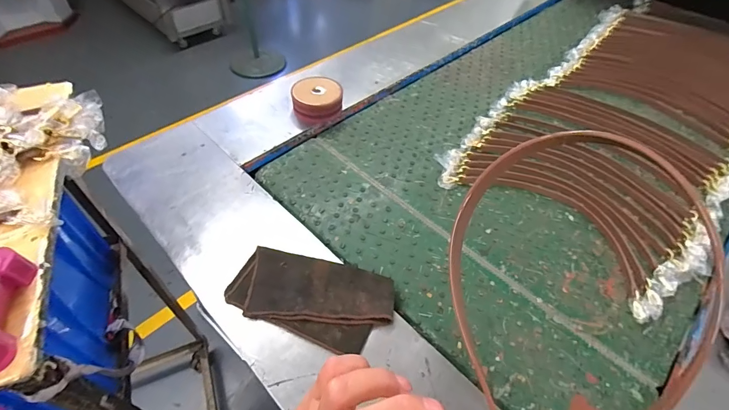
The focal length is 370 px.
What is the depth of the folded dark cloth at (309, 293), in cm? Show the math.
Opposite edges: (237, 273), (388, 324)
Real size: about 25.6 cm
Size in pixels = sqrt((388 - 237)^2 + (324 - 273)^2) = 159 px
Distance = focal length * real size / size in pixels = 370 * 25.6 / 159 = 59.6 cm
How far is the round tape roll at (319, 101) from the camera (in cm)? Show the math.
Opposite edges: (290, 95), (343, 95)
Real size: about 12.8 cm
Size in pixels = 343 - 290 = 53 px
Distance = focal length * real size / size in pixels = 370 * 12.8 / 53 = 89.4 cm
